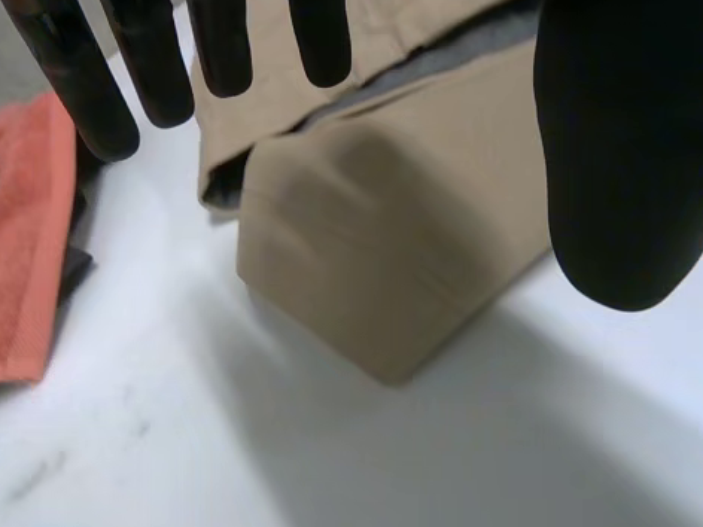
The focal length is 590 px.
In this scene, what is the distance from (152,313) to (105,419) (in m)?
0.053

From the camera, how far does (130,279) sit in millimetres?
286

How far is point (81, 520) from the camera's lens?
195 mm

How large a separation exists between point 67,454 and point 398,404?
0.129 meters

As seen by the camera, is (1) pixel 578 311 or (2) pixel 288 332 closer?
(1) pixel 578 311

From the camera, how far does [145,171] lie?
36.0 cm

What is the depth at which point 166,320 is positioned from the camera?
252 millimetres

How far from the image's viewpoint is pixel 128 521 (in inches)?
7.38

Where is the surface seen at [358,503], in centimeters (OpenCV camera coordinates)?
(0.2, 6.8, 16.8)

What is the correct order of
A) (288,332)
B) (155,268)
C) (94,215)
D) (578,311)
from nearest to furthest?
(578,311) < (288,332) < (155,268) < (94,215)

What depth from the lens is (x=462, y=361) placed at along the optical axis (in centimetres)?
19.2

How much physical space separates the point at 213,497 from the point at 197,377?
0.172 ft

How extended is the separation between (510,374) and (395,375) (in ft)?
0.120

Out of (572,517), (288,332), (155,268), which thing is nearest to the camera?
(572,517)

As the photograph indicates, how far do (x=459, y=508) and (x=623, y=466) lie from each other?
0.044 meters

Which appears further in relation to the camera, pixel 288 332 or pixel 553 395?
pixel 288 332

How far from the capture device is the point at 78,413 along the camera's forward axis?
23.1cm

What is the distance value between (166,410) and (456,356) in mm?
108

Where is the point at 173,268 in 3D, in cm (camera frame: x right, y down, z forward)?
(-8.6, 0.2, 27.8)

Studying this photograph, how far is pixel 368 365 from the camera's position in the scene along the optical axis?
0.203 m

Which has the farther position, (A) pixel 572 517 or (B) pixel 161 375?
(B) pixel 161 375

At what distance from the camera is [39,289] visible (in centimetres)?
27.8

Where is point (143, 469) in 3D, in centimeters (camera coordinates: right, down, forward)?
(-7.2, 7.1, 20.0)
